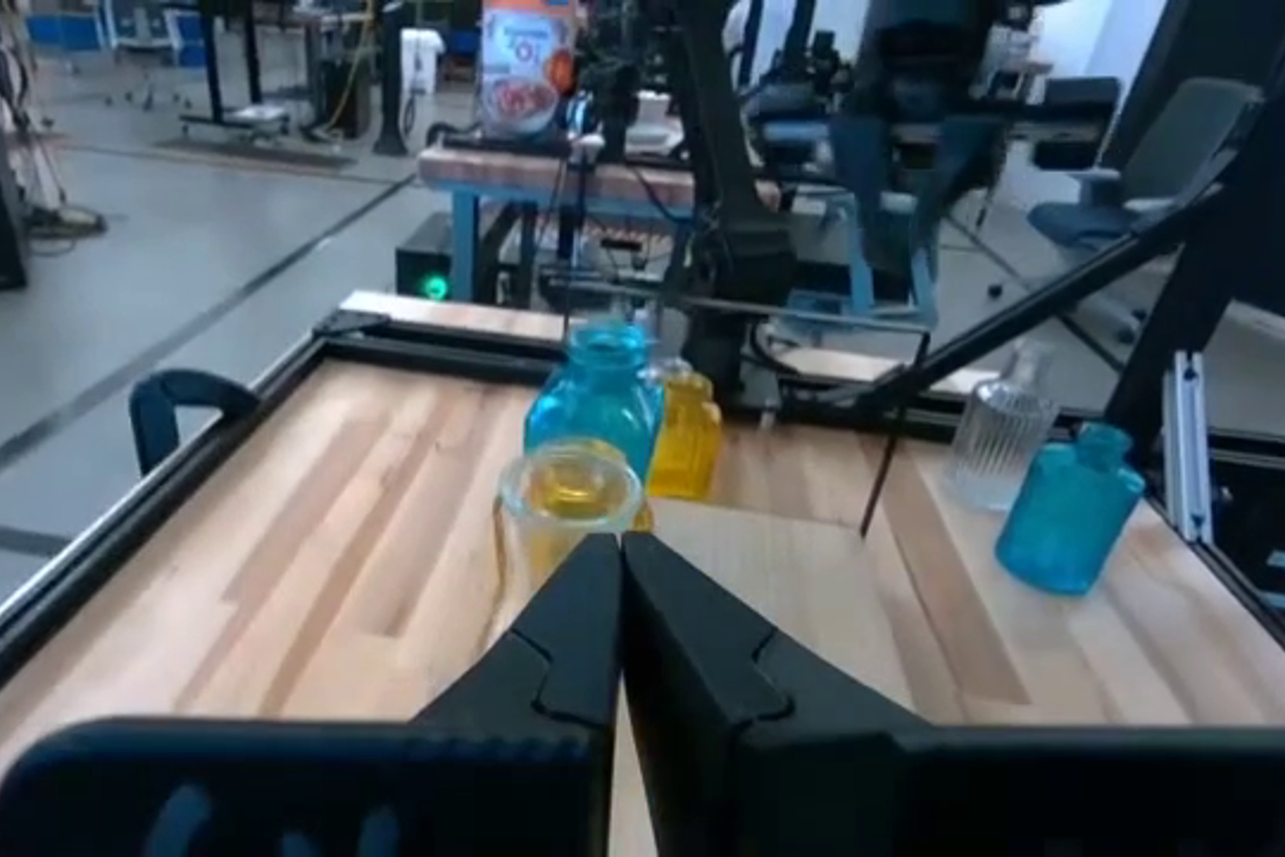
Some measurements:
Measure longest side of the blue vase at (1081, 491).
In the real world, the longest dimension of the blue vase at (1081, 491) is about 0.116 metres.
